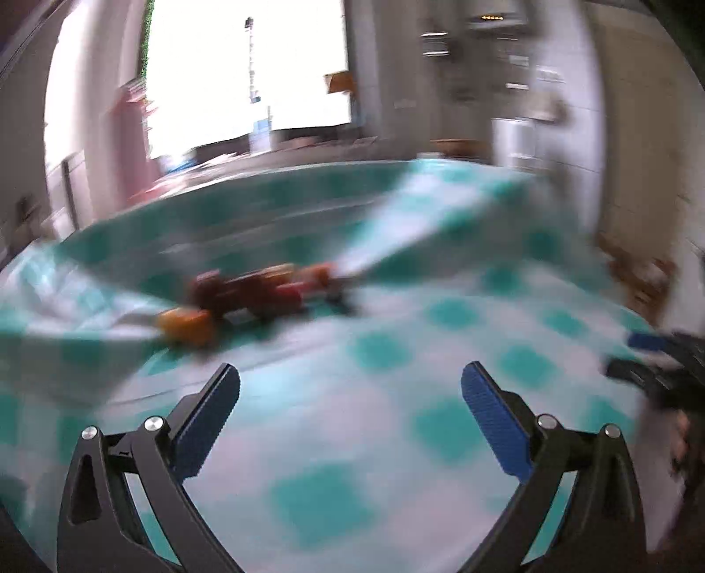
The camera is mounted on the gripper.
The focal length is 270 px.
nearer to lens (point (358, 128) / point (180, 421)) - Point (180, 421).
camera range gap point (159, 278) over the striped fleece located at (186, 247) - No striped fleece in view.
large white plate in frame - No.
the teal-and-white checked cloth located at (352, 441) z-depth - 6.9 inches.
